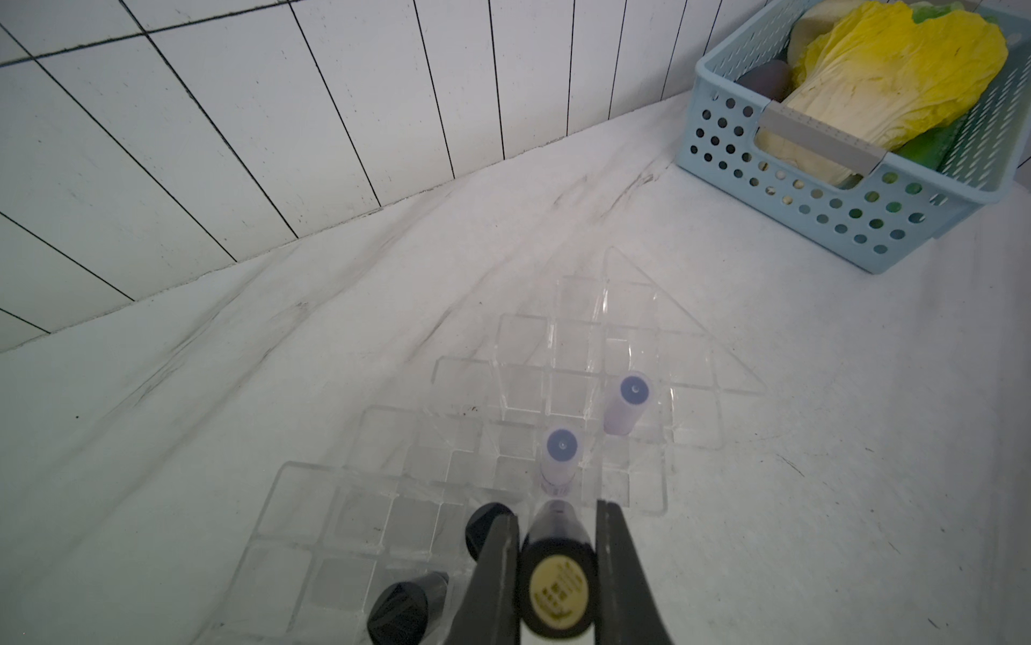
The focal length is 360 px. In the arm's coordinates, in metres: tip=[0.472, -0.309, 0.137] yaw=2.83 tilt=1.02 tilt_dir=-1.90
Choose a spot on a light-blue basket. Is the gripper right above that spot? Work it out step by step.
Light-blue basket: at (907, 202)
Where the gripper would land: (530, 547)
Gap right in the image ≈ 0.243 m
Gap up in the image ≈ 0.176 m
Image right, in the arm's axes = (cos(yaw), sin(yaw)) = (cos(2.83), sin(2.83)) = (-0.952, 0.307)
Image up, in the arm's axes = (-sin(yaw), cos(yaw)) = (-0.307, -0.952)
Move = gap right × image right + gap up × image up = 0.243 × (-0.952, 0.307) + 0.176 × (-0.307, -0.952) = (-0.285, -0.093) m
Target = tip + move = (0.472, -0.309) + (-0.285, -0.093) = (0.187, -0.402) m
Length of the move = √((-0.285)² + (-0.093)²) = 0.300 m
Lined up (within 0.02 m)? 0.300 ≥ 0.02, so no
